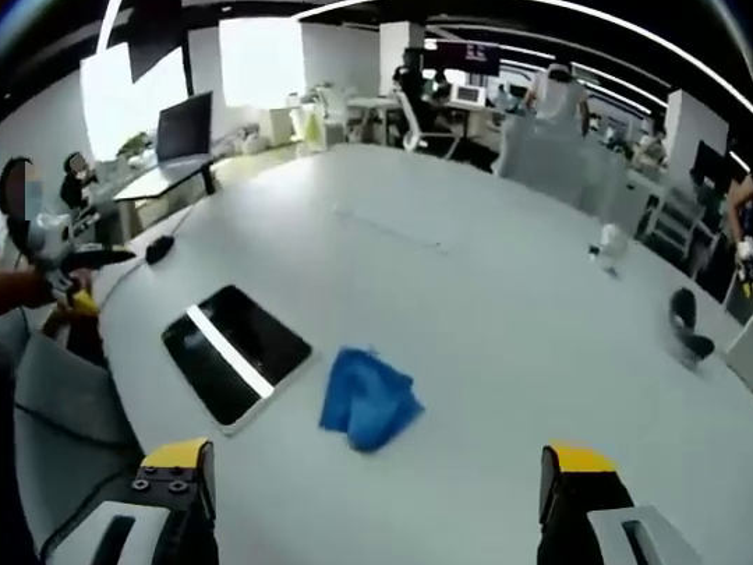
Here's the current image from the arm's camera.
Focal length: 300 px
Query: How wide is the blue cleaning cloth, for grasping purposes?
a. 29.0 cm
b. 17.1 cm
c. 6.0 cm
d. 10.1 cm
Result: d
